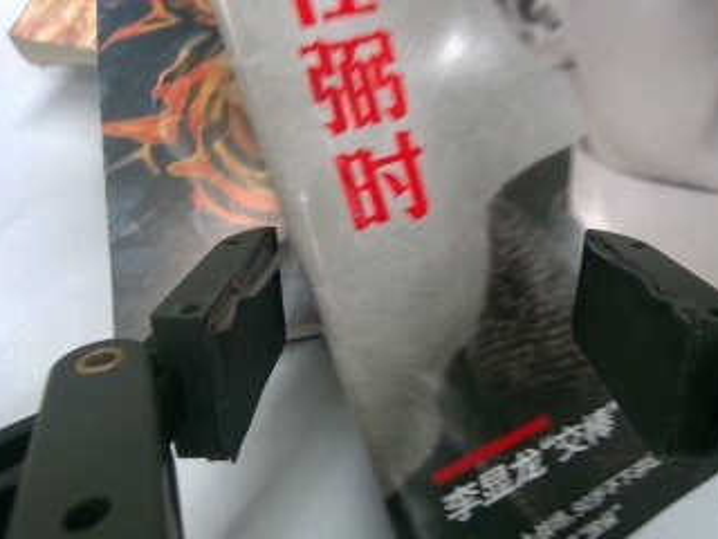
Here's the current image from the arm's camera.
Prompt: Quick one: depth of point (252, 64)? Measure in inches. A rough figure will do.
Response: 3in

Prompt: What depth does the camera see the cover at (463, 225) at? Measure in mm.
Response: 100mm

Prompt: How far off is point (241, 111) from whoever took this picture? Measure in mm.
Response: 136mm

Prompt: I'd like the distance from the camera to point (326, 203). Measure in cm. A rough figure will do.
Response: 9cm

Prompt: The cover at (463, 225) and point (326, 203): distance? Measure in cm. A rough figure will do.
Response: 3cm

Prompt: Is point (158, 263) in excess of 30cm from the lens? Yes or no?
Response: no

